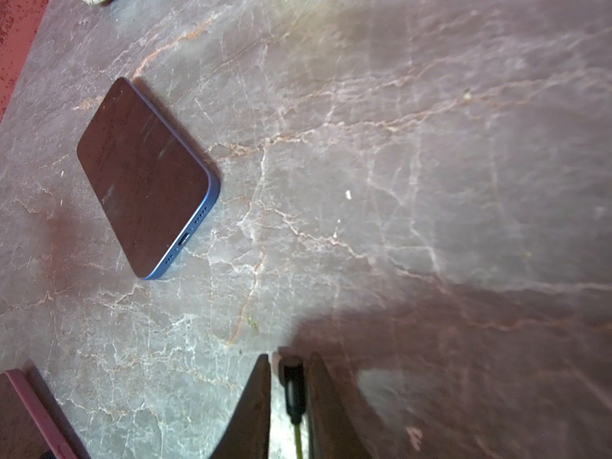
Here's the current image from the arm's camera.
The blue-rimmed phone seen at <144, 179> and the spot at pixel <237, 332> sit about 10.6 centimetres from each other.
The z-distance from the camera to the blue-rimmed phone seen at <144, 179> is 15.2 centimetres.
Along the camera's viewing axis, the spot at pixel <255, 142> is 13.5 centimetres out.
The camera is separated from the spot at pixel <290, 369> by 9.4 centimetres.
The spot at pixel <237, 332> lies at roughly 11.6 centimetres from the camera.
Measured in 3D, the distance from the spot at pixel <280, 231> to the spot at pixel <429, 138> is 7.0 centimetres.
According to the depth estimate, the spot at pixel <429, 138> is 10.3 centimetres from the camera.
